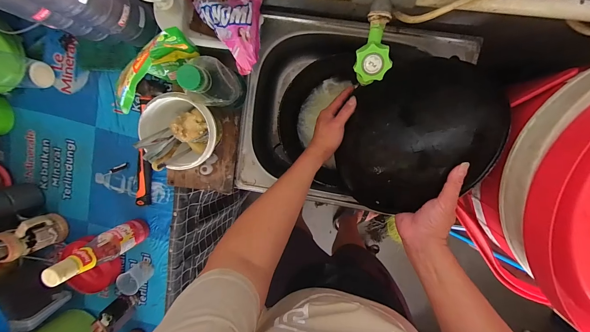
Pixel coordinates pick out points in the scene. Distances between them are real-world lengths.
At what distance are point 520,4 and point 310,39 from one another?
442mm

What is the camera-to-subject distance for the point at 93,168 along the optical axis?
0.662 m

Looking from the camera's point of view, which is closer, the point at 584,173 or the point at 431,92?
the point at 584,173

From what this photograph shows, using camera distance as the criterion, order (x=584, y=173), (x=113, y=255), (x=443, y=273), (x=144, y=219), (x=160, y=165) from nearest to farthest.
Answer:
1. (x=584, y=173)
2. (x=443, y=273)
3. (x=160, y=165)
4. (x=113, y=255)
5. (x=144, y=219)

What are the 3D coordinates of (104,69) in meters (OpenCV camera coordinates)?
(-0.436, -0.220, 0.602)

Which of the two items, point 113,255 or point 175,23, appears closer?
point 175,23

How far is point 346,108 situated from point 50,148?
0.721m

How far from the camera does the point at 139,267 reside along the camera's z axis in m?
0.671

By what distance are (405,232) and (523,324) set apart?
1.595 metres

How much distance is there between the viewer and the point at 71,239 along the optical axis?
0.689m

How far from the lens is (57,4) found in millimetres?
367

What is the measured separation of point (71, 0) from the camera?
14.58 inches

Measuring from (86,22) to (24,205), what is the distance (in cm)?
50.3

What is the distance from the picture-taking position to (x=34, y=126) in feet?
2.157

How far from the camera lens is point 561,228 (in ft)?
1.064

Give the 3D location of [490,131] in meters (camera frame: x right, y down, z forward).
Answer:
(0.288, -0.052, 0.387)

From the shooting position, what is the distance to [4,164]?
25.29 inches

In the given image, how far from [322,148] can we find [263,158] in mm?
209

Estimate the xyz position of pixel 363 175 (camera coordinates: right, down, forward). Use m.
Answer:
(0.126, 0.018, 0.480)

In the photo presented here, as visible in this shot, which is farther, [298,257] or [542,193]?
[298,257]

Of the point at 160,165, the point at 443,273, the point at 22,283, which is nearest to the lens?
the point at 443,273

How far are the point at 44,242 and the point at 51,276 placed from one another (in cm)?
28.7

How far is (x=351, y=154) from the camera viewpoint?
1.631ft
